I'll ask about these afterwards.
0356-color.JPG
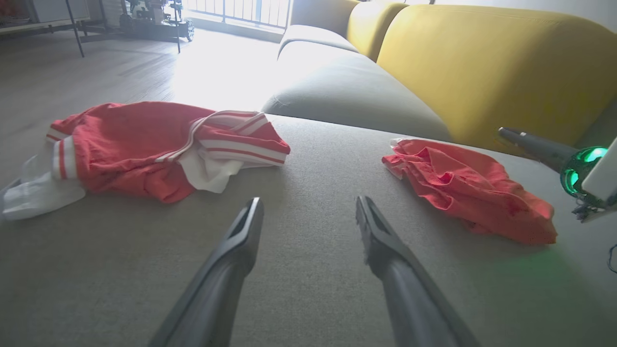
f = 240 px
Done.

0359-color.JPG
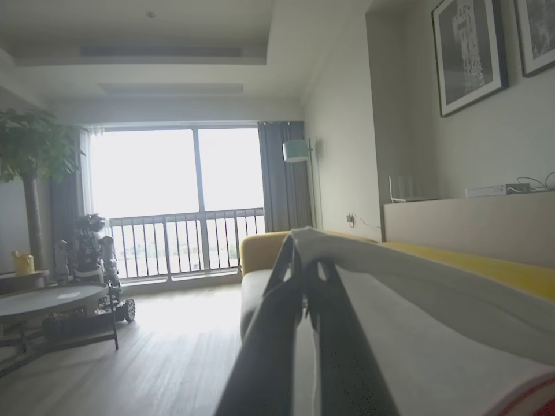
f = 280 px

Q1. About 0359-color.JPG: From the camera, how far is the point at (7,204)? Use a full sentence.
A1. The point at (7,204) has a depth from the camera of 109.1 inches.

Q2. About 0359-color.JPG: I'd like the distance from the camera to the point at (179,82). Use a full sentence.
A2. The camera is separated from the point at (179,82) by 126.8 inches.

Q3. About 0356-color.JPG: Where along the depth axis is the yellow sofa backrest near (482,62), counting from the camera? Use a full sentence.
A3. The yellow sofa backrest near (482,62) has a depth from the camera of 26.2 inches.

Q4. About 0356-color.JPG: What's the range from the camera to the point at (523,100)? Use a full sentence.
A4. The camera sees the point at (523,100) at a depth of 23.1 inches.

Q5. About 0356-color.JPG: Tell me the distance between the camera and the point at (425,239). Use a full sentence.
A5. From the lens, the point at (425,239) is about 9.6 inches away.

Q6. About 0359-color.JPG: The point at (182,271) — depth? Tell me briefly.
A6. The depth of the point at (182,271) is 149.1 inches.

